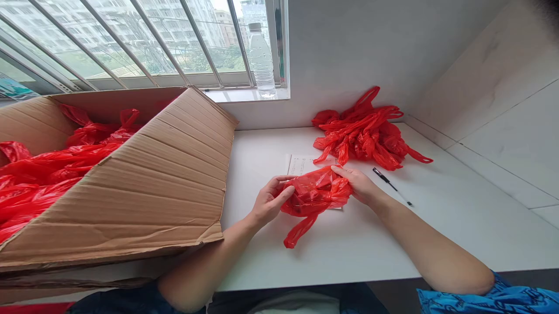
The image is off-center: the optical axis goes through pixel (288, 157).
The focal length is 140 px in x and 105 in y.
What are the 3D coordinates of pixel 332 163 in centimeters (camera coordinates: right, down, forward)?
(14.1, 2.7, 44.4)

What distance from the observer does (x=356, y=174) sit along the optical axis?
1.006ft

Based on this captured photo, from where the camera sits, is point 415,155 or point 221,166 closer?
point 221,166

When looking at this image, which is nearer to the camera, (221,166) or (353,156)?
(221,166)

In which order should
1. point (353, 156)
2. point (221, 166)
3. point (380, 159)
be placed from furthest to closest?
point (353, 156) → point (380, 159) → point (221, 166)

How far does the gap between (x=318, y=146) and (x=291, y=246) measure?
0.360 meters

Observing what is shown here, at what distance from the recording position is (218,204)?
0.285 m

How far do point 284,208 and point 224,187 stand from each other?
0.153 meters

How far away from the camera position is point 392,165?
382 millimetres

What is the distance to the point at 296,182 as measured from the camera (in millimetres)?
276

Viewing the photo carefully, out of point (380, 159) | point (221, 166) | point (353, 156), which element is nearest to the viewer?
point (221, 166)

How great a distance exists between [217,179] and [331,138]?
359 mm

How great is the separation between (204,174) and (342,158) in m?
0.349

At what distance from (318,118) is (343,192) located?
404mm

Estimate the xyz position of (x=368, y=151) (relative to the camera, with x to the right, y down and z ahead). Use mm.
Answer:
(237, -22, 410)

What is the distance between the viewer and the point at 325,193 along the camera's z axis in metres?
0.277

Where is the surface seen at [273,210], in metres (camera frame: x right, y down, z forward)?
(-0.026, 0.132, 0.254)

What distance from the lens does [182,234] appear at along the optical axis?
0.202 metres

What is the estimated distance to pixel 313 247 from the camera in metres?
0.284

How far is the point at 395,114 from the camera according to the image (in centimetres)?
53.6

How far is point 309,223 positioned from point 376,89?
599mm

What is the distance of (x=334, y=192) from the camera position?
0.274 metres
